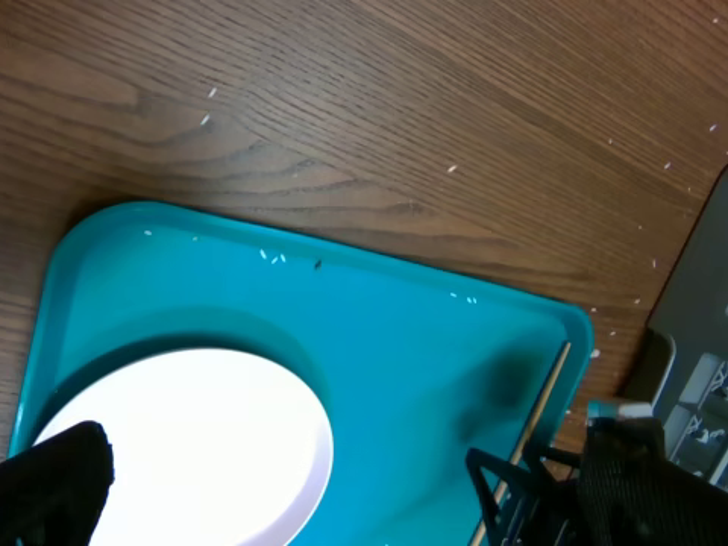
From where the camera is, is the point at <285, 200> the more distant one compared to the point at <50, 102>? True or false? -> True.
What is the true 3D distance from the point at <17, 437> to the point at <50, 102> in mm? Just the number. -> 178
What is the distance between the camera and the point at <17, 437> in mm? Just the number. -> 258
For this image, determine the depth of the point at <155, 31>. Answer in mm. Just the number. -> 239
